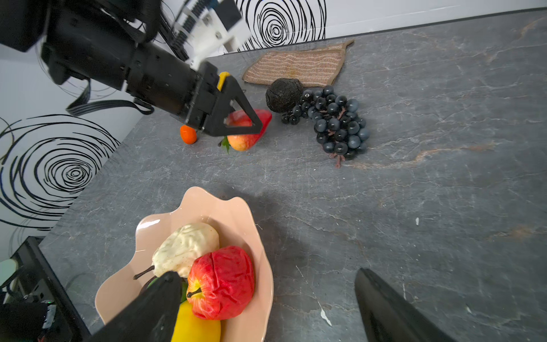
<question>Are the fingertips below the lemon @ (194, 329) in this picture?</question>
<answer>Nope</answer>
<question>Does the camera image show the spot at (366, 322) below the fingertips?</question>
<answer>Yep</answer>
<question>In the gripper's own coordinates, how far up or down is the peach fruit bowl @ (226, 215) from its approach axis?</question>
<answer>0.096 metres down</answer>
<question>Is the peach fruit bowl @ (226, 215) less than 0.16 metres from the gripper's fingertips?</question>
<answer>Nope</answer>
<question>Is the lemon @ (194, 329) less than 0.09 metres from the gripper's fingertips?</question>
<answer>Nope</answer>
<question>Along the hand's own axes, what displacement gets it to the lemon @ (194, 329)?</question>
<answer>0.075 metres left, 0.142 metres down, 0.047 metres forward</answer>
